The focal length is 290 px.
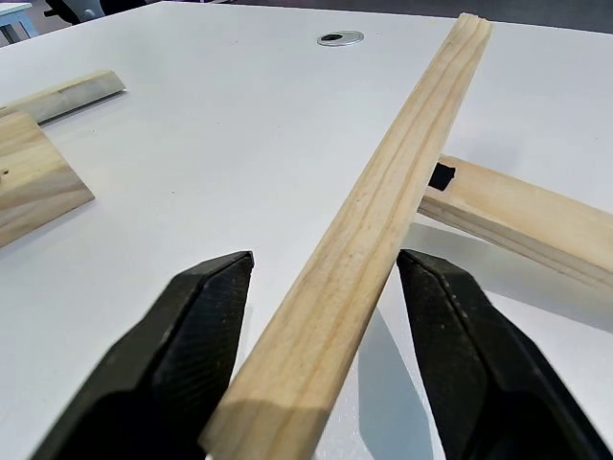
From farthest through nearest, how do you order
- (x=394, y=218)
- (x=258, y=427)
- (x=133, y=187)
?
1. (x=133, y=187)
2. (x=394, y=218)
3. (x=258, y=427)

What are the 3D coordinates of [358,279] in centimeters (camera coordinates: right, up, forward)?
(1.1, -1.0, 7.9)

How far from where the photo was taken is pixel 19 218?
0.551 feet

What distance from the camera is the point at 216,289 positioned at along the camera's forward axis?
7.8 cm

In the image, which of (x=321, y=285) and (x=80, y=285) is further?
(x=80, y=285)

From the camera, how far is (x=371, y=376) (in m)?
0.11

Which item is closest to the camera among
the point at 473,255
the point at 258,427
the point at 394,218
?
the point at 258,427

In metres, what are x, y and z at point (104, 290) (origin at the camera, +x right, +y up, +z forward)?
(-0.109, -0.024, 0.148)

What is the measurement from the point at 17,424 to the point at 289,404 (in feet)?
0.41

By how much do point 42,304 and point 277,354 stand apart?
15.2 cm

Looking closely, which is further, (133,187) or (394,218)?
(133,187)

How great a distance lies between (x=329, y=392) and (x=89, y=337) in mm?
126

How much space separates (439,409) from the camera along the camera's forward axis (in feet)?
0.23

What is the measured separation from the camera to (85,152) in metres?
0.24

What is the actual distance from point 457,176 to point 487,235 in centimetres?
2.8

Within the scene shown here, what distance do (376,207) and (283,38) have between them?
41.8 cm

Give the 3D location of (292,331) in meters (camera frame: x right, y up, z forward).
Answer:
(-0.006, -0.021, 0.071)

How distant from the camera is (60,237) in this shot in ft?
0.58

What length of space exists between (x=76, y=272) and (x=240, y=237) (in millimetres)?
91

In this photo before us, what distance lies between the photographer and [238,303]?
0.299ft

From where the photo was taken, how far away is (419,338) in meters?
0.09

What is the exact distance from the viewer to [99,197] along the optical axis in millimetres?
199

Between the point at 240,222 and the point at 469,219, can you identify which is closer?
the point at 469,219
